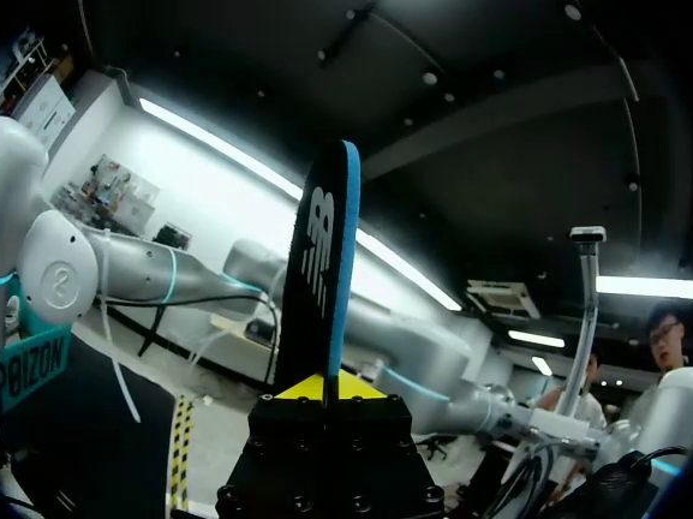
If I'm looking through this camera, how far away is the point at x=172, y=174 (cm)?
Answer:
It's roughly 249.0cm from the lens.
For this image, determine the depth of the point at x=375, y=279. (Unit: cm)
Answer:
I'd say 379.2cm.
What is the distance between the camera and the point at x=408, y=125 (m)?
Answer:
Roughly 2.118m.
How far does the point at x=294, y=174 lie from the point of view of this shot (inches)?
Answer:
Roughly 115.6in.
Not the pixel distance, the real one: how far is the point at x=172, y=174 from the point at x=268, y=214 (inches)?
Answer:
My estimate is 55.0in.
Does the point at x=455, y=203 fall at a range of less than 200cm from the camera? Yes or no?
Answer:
no
